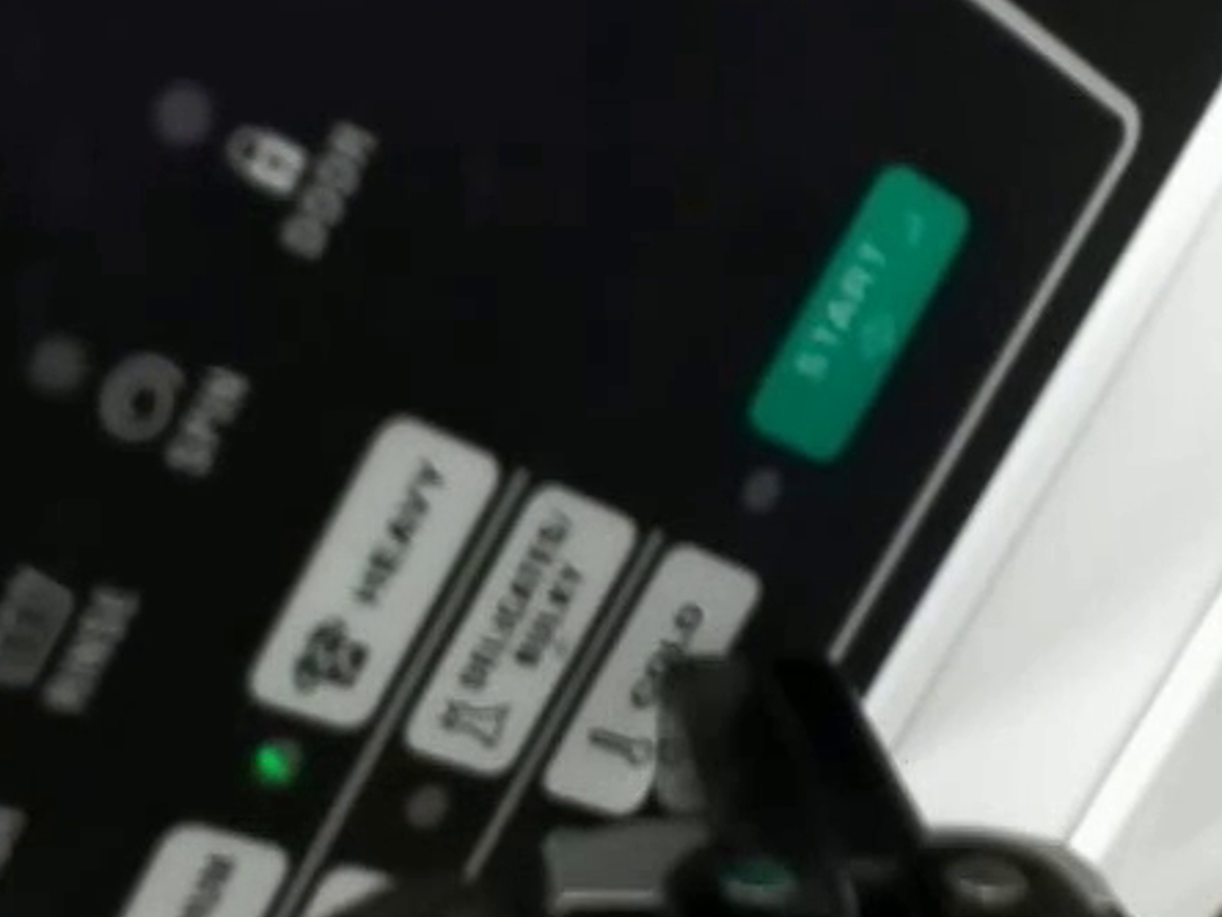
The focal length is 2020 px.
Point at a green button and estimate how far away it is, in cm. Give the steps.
Pixel: (898, 249)
Edges: (786, 447), (935, 183)
Size in pixels = √((935 - 786)² + (447 - 183)²) = 303 px
Actual size ≈ 2.4 cm
Depth = focal length · actual size / size in pixels = 2020 · 2.4 / 303 = 16.0 cm
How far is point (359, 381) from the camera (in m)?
0.14
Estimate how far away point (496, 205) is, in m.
0.14
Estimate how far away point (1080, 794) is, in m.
0.20
